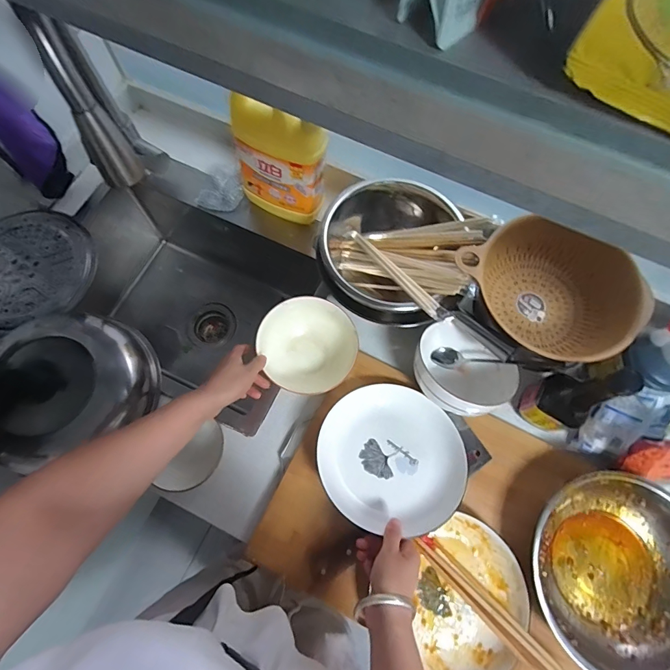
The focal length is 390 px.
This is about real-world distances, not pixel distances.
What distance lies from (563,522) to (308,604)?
0.46m

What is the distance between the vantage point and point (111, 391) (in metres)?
0.57

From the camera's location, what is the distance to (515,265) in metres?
0.65

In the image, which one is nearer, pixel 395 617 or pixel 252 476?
pixel 395 617

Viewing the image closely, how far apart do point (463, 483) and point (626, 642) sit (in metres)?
0.28

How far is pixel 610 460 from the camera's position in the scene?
22.26 inches

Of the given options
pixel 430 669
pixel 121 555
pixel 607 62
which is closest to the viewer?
pixel 607 62

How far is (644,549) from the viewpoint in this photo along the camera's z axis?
52.9 cm

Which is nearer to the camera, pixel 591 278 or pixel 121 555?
pixel 591 278

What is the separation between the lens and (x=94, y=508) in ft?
1.06

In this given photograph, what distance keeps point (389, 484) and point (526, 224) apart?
45.8cm

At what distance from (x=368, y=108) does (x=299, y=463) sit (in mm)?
479

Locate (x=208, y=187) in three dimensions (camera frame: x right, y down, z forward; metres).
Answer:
(-0.242, -0.281, 0.742)

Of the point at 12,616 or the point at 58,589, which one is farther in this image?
the point at 58,589

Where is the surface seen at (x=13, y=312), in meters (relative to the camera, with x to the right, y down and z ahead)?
(-0.538, -0.037, 0.650)

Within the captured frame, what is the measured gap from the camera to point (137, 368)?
1.984 feet

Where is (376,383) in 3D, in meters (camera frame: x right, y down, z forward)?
(0.064, 0.073, 0.590)

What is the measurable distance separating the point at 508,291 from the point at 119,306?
2.612ft

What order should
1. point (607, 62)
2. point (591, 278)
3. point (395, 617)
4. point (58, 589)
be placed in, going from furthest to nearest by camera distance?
point (591, 278) > point (395, 617) > point (58, 589) > point (607, 62)

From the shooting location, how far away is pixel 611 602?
0.52m

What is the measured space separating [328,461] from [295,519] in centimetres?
10.3

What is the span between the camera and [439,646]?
492 mm

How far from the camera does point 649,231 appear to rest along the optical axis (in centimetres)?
21.5
